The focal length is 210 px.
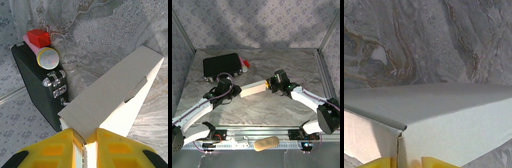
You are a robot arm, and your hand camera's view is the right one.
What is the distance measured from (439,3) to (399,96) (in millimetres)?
200

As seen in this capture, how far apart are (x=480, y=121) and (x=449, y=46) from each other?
204 millimetres

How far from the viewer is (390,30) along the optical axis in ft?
0.81

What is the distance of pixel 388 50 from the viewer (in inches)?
9.58

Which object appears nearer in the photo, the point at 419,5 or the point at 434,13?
the point at 419,5

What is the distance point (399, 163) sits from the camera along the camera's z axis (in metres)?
0.09

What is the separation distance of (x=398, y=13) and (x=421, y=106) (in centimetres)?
16.4

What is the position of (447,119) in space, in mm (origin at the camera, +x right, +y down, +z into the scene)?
(10, 19, 115)

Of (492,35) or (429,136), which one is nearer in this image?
(429,136)

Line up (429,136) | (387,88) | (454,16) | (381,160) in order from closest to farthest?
(381,160) < (429,136) < (387,88) < (454,16)

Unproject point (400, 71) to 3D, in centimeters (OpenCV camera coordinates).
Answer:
(-3.4, -1.5, 25.6)

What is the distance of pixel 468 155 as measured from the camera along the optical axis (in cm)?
13.2

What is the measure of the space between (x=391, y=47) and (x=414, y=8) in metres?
0.07

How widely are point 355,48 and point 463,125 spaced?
0.465 ft

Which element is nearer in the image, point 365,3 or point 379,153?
point 379,153

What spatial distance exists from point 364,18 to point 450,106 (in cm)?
14.7

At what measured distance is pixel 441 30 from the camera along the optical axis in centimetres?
31.4

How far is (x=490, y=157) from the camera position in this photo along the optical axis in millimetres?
418

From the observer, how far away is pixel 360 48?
0.710 feet

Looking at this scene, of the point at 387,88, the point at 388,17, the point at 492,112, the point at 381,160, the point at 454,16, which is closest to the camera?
the point at 381,160

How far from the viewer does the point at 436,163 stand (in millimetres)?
82

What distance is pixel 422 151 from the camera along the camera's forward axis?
10.0 centimetres

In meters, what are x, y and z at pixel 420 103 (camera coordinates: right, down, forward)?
(-0.005, 0.013, 0.139)
